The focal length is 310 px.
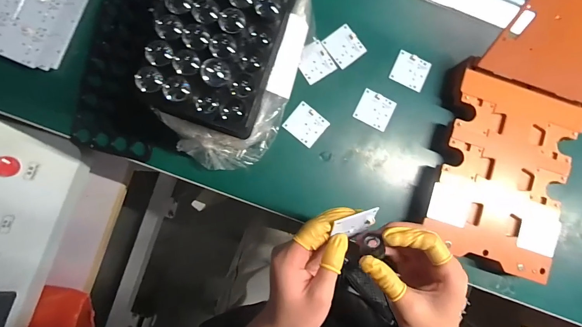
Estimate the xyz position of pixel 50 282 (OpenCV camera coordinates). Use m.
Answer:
(-0.423, 0.209, 0.542)

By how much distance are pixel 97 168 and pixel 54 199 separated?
0.084 m

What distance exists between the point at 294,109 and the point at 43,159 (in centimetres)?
40.7

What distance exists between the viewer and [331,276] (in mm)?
279

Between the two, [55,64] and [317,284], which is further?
[55,64]

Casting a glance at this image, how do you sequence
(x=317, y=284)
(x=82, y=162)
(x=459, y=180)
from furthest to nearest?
1. (x=82, y=162)
2. (x=459, y=180)
3. (x=317, y=284)

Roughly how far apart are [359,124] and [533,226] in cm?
24.9

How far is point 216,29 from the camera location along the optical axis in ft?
0.856

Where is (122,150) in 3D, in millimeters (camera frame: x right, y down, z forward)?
(-216, -17, 396)

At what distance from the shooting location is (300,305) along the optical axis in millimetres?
270

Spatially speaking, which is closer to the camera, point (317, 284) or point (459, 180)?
point (317, 284)

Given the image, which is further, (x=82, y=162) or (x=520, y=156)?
(x=82, y=162)

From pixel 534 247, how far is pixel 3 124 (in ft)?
2.391

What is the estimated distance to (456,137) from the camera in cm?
38.7

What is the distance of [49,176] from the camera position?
0.499 metres

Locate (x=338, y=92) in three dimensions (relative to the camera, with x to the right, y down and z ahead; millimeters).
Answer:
(65, -96, 417)

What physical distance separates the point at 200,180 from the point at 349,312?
0.888ft

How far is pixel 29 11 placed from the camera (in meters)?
0.374

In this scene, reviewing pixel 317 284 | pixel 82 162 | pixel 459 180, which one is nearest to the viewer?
pixel 317 284

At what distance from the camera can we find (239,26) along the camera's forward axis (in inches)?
10.44

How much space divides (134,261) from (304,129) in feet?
2.564

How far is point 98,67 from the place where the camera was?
39.5 centimetres

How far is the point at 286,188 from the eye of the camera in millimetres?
410
